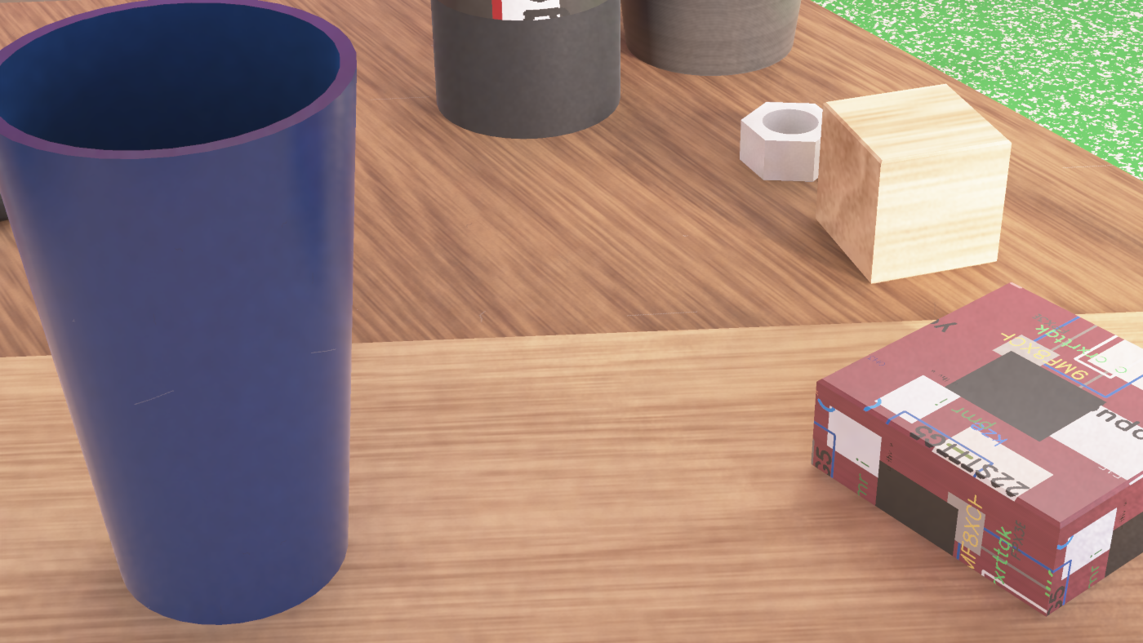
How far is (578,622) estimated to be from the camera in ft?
1.231

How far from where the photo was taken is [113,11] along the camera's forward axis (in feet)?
1.180

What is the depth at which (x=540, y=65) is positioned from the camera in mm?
575

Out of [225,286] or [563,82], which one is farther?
[563,82]

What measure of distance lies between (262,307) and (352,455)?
0.314ft

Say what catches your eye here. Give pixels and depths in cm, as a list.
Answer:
- nut (782, 141): 55.5 cm
- cube (911, 182): 49.7 cm

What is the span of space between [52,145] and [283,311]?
51 mm

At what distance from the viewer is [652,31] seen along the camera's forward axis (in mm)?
623

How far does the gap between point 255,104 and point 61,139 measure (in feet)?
0.124

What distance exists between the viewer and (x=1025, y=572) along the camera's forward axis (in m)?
0.374

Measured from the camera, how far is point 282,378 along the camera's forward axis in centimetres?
34.6

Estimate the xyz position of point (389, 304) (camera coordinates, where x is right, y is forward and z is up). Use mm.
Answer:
(-49, 506, 5)

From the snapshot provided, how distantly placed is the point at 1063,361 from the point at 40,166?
22.0 cm

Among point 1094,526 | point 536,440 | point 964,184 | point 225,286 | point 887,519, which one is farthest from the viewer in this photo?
point 964,184

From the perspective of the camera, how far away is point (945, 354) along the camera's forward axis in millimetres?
411

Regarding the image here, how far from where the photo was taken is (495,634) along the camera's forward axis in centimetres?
37.3

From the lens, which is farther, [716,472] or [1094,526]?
[716,472]

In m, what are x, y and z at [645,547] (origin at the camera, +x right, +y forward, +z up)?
(0.016, 0.395, -0.047)
